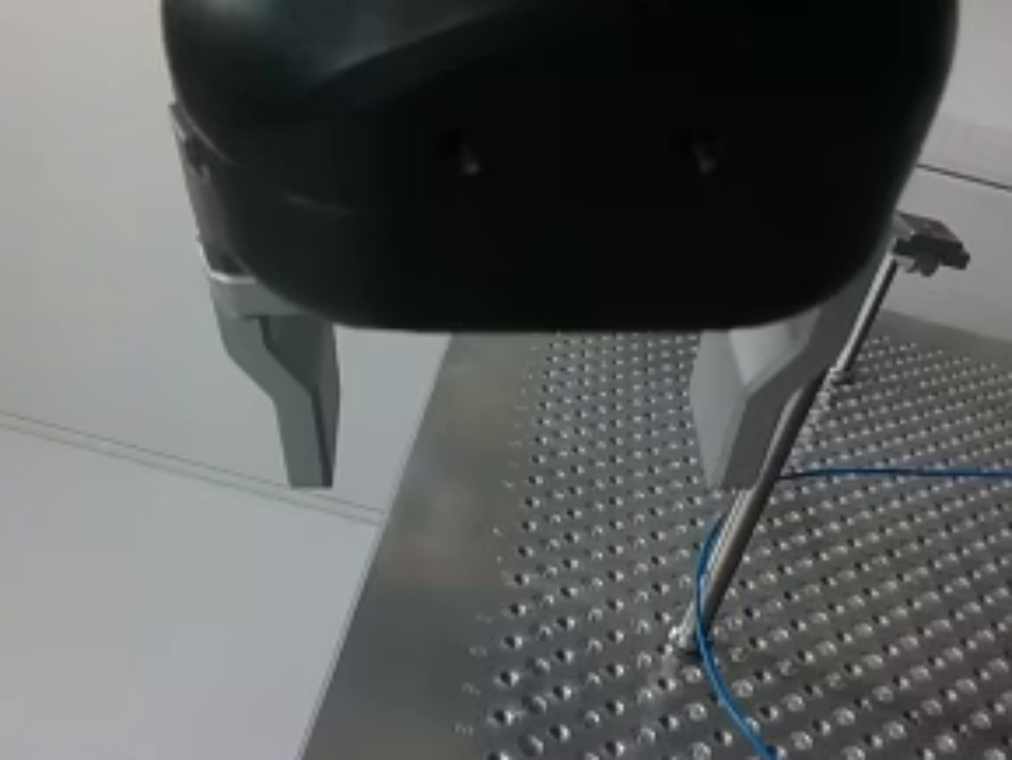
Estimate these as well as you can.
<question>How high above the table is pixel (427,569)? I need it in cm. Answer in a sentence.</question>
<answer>Relative to the table, the height of pixel (427,569) is 0.0 cm.</answer>
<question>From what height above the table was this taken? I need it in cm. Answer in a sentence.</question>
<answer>The camera is 26.7 cm above the table.</answer>
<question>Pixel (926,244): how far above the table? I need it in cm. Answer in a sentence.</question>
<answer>Pixel (926,244) is 10.9 cm above the table.</answer>
